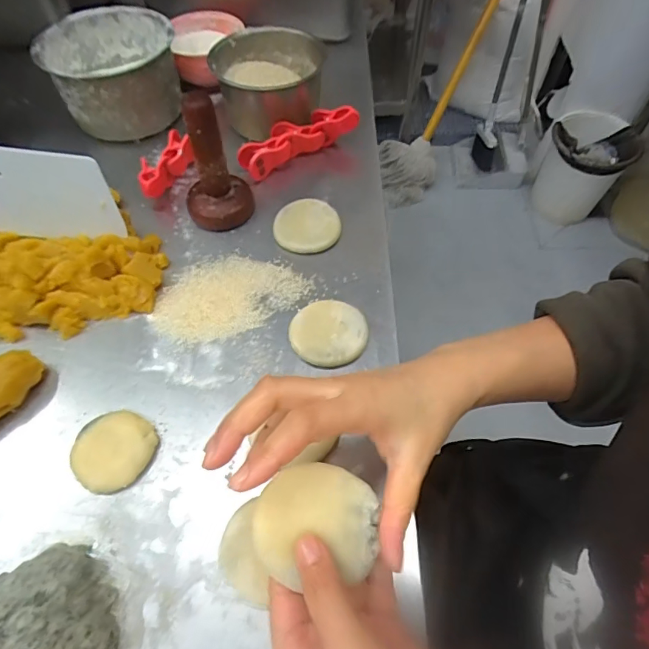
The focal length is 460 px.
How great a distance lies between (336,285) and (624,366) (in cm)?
24.1

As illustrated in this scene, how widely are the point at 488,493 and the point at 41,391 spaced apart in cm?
39.5

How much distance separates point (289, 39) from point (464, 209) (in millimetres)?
1193

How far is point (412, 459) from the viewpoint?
0.835 feet

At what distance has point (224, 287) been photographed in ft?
1.452

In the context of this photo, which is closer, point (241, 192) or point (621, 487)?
point (621, 487)

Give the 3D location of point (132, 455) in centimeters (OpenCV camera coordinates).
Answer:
(-14.5, 9.9, 34.8)

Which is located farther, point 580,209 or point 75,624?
point 580,209

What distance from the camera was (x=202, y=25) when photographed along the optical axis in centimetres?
62.9

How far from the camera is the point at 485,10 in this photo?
5.997ft

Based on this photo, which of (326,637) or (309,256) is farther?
(309,256)

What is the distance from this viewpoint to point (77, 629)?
27.9 centimetres

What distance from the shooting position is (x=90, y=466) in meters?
0.343

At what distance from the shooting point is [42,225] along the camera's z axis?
1.497 feet

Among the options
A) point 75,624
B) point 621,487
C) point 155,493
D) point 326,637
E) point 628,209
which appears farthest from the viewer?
point 628,209

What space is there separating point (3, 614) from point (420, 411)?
27.8 cm

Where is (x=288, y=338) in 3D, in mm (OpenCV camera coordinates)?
(-32, 12, 413)

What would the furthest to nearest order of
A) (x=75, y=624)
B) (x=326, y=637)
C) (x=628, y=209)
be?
(x=628, y=209)
(x=75, y=624)
(x=326, y=637)

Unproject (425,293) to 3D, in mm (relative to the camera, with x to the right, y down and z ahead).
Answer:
(355, -108, 1627)

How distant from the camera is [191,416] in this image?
1.231 feet

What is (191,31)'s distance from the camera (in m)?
0.631

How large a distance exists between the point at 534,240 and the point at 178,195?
1388 millimetres

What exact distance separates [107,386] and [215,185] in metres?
0.217
